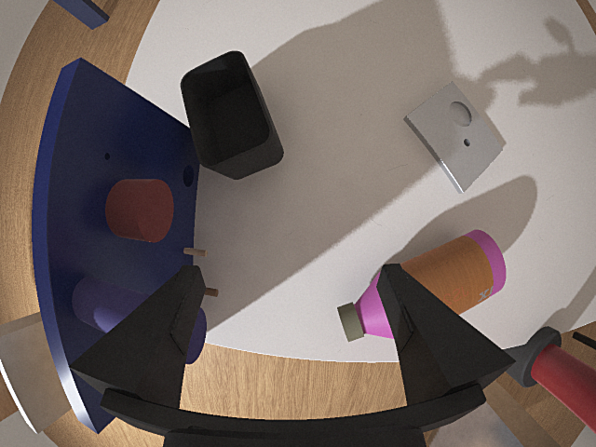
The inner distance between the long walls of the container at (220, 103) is 53 mm.
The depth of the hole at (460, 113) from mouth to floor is 4 mm.
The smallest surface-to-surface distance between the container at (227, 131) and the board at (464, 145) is 116 mm.
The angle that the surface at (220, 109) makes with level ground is 0 deg.
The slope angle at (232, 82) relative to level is 90 deg.
